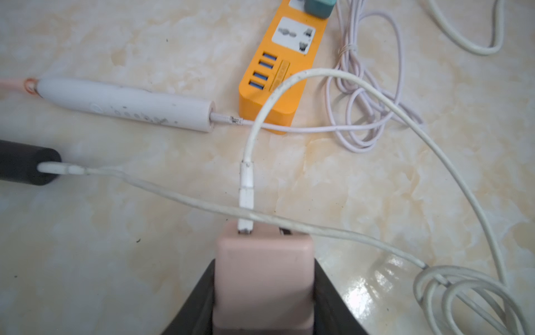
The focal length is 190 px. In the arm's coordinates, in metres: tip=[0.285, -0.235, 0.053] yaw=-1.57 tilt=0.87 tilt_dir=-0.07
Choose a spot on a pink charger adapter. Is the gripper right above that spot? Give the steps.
Pink charger adapter: pixel (263, 275)
Spot straight below the gripper: (265, 269)
Offset right in the image: about -0.004 m
Offset up in the image: about 0.001 m
Image right, in the arm's axes = (cos(yaw), sin(yaw)) = (cos(-1.57), sin(-1.57)) = (0.001, -1.000)
Image up, in the arm's axes = (-sin(yaw), cos(yaw)) = (1.000, 0.001)
Move = offset right * image right + offset up * image up = -0.004 * (0.001, -1.000) + 0.001 * (1.000, 0.001) = (0.001, 0.004) m
Goal = tip + move = (0.285, -0.235) + (0.001, 0.004) = (0.286, -0.231) m
Distance to move = sqrt(0.001^2 + 0.004^2) = 0.004 m
Lined up (within 0.02 m)? 0.004 < 0.02, so yes
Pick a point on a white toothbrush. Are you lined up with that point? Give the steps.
White toothbrush: pixel (124, 104)
Spot straight below the gripper: (265, 269)
Offset right in the image: about -0.105 m
Offset up in the image: about 0.102 m
Image right, in the arm's axes = (cos(yaw), sin(yaw)) = (cos(-1.57), sin(-1.57)) = (0.001, -1.000)
Image up, in the arm's axes = (-sin(yaw), cos(yaw)) = (1.000, 0.001)
Move = offset right * image right + offset up * image up = -0.105 * (0.001, -1.000) + 0.102 * (1.000, 0.001) = (0.102, 0.105) m
Goal = tip + move = (0.285, -0.235) + (0.102, 0.105) = (0.387, -0.130) m
Distance to move = sqrt(0.102^2 + 0.105^2) = 0.146 m
Lined up (within 0.02 m)? 0.146 >= 0.02, so no
